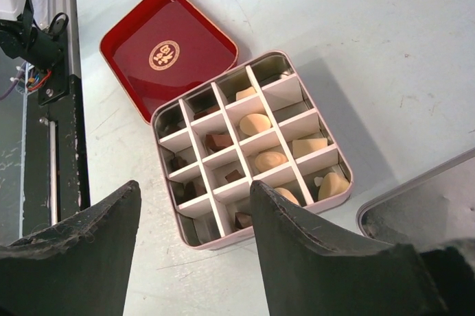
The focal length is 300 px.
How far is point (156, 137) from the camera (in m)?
0.367
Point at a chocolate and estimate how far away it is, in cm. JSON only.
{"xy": [217, 141], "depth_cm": 36.4}
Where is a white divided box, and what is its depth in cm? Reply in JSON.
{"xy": [281, 100], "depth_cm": 35.2}
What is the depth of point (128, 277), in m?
0.121
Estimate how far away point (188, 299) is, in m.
0.344
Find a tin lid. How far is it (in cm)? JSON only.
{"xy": [165, 49], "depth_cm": 48.4}
